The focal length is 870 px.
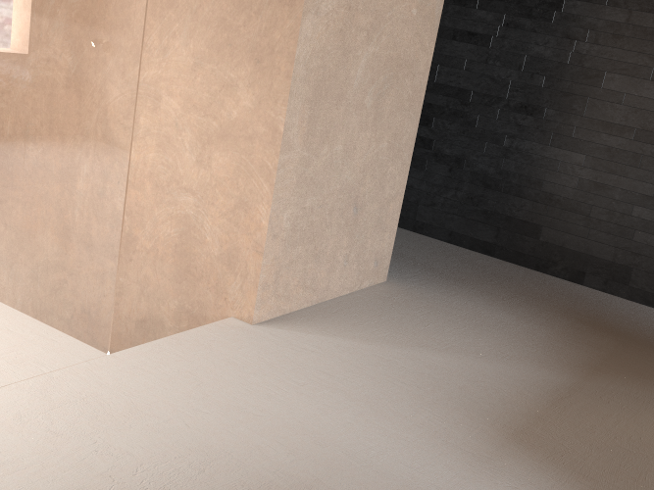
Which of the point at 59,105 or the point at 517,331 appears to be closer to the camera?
the point at 59,105

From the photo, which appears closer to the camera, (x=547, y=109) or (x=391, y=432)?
(x=391, y=432)

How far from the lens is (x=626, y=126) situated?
616 centimetres

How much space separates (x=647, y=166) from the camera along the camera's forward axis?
6119 mm

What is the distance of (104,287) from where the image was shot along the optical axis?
12.3 ft

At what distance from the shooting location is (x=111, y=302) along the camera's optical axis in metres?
3.81

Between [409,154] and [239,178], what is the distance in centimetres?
140

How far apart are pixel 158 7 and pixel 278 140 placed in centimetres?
102

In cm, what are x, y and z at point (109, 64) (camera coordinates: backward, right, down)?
(-342, -84, -70)

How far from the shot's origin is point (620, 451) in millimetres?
3820

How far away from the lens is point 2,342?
3.38 metres

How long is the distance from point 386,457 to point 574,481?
78cm

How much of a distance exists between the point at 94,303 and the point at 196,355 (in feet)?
1.84

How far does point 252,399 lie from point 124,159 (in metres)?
1.14

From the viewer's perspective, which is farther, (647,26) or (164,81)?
(647,26)

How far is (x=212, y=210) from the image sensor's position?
15.0 feet

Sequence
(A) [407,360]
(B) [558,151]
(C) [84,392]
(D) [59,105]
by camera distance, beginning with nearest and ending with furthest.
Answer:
(D) [59,105]
(C) [84,392]
(A) [407,360]
(B) [558,151]

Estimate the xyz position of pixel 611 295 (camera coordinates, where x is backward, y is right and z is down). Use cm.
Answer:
(-635, 211, 37)

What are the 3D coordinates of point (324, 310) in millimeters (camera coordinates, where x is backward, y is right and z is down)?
(-4947, -16, 372)

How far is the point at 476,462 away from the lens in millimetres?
3493

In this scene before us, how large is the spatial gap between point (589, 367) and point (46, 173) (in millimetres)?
3077

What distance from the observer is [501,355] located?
4.74m

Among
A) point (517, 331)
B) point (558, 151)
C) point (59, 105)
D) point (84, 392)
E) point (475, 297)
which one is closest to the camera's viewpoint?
point (59, 105)
